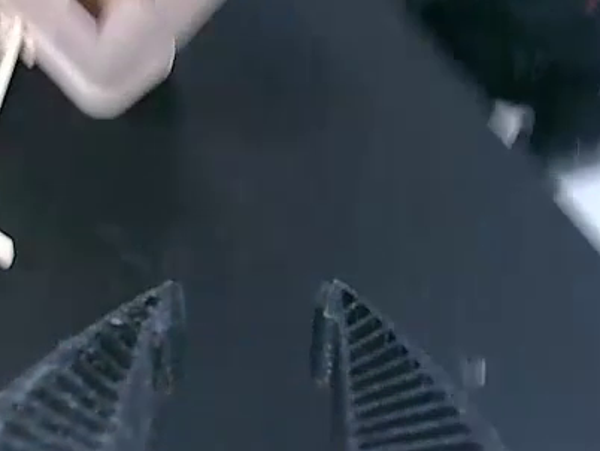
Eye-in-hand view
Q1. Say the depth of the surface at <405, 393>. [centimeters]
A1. About 10.2 cm.

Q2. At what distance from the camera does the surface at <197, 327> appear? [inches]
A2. About 14.9 in.

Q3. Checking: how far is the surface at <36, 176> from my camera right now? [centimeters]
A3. About 34.5 cm.

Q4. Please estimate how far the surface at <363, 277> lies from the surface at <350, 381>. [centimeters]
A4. About 34.6 cm.

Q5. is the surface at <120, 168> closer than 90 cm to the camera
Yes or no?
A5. Yes.

